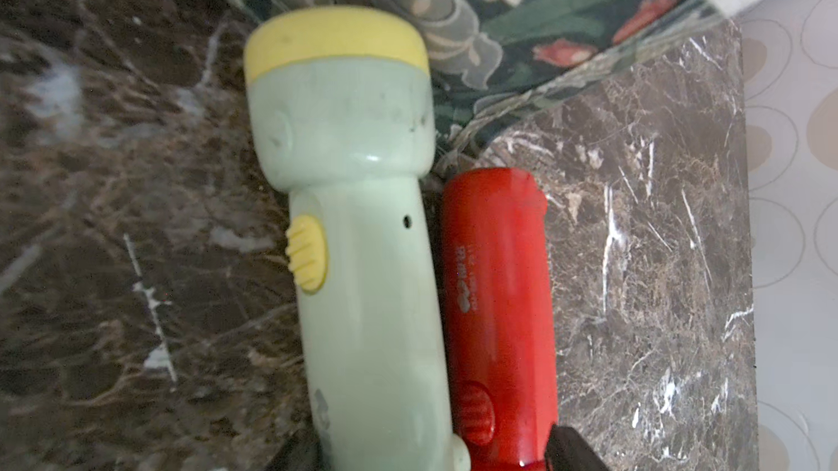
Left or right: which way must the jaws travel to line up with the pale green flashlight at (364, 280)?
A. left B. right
A
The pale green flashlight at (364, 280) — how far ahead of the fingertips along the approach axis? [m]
0.010 meters.
